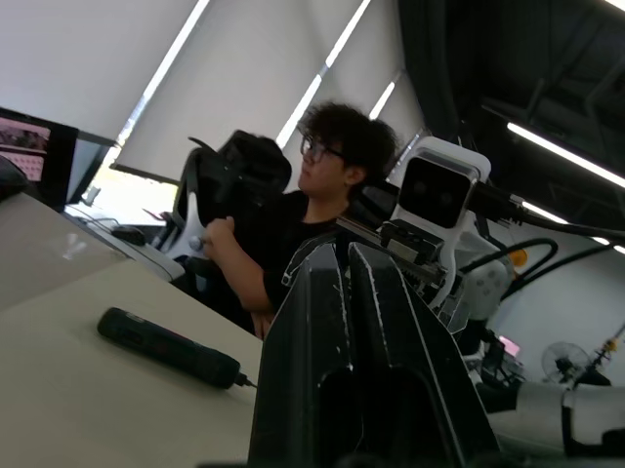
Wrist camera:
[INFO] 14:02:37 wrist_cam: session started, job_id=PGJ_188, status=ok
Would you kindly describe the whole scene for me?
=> The view is tilted and shows a workspace with black gripper fingers in the foreground and a light-coloured table with a slim black tool on it. A person with dark hair and glasses, wearing a black top, sits behind the table and looks to one side. Pale blinds, screens, robot equipment and a fan are also visible around the room.
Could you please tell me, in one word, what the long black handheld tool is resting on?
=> Table
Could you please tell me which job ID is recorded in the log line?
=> The job ID recorded in the log line is PGJ_188.
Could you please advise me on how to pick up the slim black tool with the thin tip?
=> Grip it gently around the middle of its body and keep clear of the thin tip.
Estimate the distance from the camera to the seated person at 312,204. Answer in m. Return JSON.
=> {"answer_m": 1.088}
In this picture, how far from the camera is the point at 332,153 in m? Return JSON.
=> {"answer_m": 1.015}
